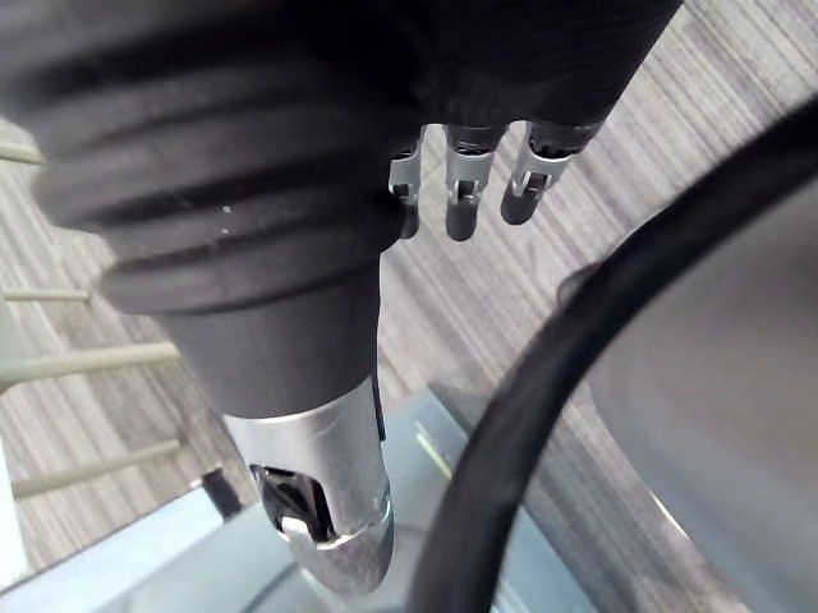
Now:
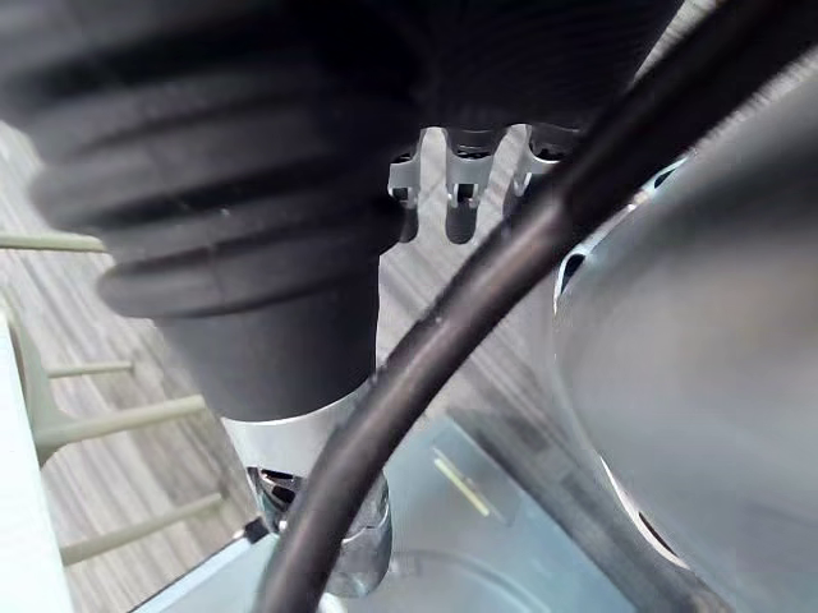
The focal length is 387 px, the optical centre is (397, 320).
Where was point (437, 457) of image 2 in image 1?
[419, 432]
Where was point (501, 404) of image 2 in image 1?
[485, 386]
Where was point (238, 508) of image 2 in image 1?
[196, 458]
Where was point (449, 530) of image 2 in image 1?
[428, 508]
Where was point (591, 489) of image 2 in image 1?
[559, 477]
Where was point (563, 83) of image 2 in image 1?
on the gripper
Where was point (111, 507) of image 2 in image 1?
[56, 443]
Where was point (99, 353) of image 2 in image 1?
[51, 278]
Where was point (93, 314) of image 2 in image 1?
[48, 236]
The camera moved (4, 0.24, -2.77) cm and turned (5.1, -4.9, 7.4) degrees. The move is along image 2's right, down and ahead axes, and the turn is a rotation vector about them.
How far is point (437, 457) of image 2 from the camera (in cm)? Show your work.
Match in image 1: (419, 432)
Lens distortion: small
Without the rotation = (419, 432) rotated by (-5.1, 4.9, -7.4) degrees = (471, 466)
Disparity in x = 471 - 437 = 34 px
Pixels from centre = 471 - 397 = 74 px
Depth = (focal length * move right - pixels from centre * move ahead) / disparity = (387 * 4 - 74 * (-2.77)) / 34 = (1548 - (-204.98)) / 34 = 1752.98 / 34 = 51.6 cm
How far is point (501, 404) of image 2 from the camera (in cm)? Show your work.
Match in image 1: (485, 386)
Lens distortion: small
Without the rotation = (485, 386) rotated by (-5.1, 4.9, -7.4) degrees = (533, 409)
Disparity in x = 533 - 501 = 32 px
Pixels from centre = 533 - 397 = 136 px
Depth = (focal length * move right - pixels from centre * move ahead) / disparity = (387 * 4 - 136 * (-2.77)) / 32 = (1548 - (-376.72)) / 32 = 1924.72 / 32 = 60.1 cm
